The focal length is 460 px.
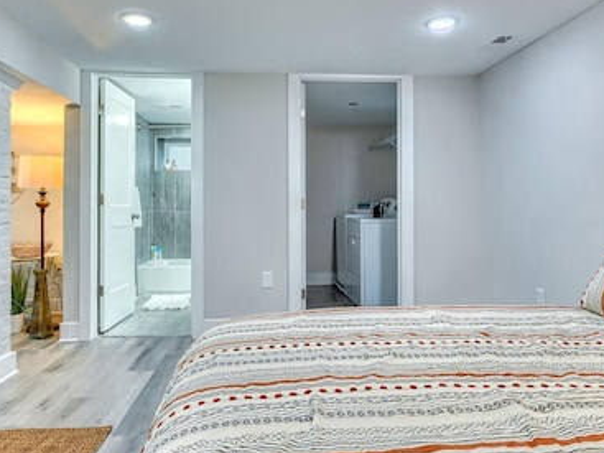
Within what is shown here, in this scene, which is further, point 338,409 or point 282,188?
point 282,188

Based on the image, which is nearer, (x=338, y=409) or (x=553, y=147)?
(x=338, y=409)

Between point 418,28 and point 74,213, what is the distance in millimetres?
2981

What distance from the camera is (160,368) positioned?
3.16m

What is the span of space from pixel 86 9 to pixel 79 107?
1422 millimetres

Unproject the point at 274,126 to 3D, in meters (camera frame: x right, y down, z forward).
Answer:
(-0.24, -0.86, 3.84)

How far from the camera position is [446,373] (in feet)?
4.39

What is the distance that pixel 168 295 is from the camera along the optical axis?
572 centimetres

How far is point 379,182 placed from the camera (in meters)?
6.61

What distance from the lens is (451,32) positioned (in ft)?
9.59

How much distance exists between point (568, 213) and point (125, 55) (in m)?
3.18

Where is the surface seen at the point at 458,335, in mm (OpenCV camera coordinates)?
(563, 389, 1718)

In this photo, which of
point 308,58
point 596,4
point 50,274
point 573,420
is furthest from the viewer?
point 50,274

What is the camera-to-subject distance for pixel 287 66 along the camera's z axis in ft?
12.0

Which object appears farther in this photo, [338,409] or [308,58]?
[308,58]

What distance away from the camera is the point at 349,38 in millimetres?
3025

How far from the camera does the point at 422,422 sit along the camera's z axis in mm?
1048

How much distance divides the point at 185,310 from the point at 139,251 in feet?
5.09

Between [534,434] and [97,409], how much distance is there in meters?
2.26

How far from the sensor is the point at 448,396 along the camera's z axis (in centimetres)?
118

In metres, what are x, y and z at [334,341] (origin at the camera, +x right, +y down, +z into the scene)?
(0.11, 0.39, 1.61)

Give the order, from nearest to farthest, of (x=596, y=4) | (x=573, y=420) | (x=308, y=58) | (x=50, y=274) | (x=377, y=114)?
(x=573, y=420) < (x=596, y=4) < (x=308, y=58) < (x=50, y=274) < (x=377, y=114)

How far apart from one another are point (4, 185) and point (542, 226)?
11.6ft
